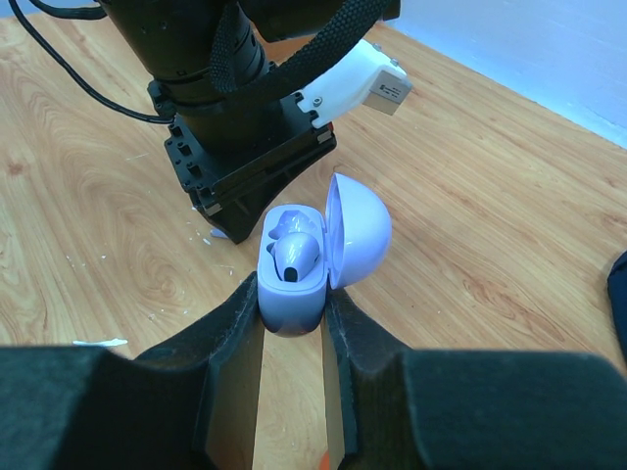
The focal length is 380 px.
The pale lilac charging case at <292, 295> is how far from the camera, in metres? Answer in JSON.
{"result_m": 0.104}

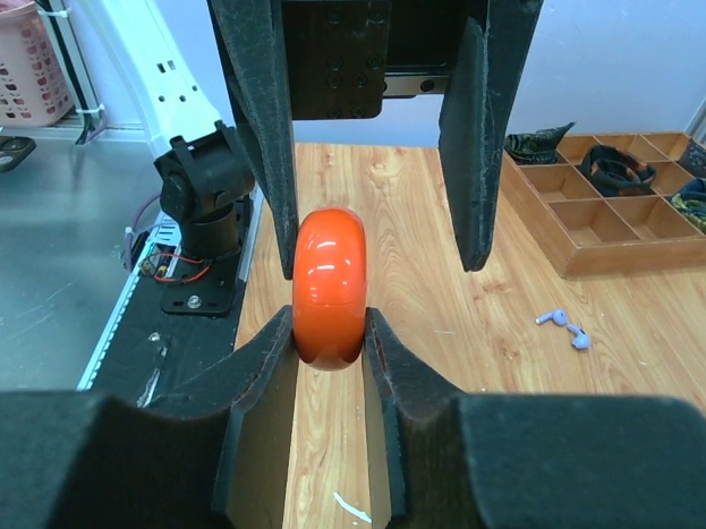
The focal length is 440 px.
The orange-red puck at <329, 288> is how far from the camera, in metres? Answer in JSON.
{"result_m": 0.113}

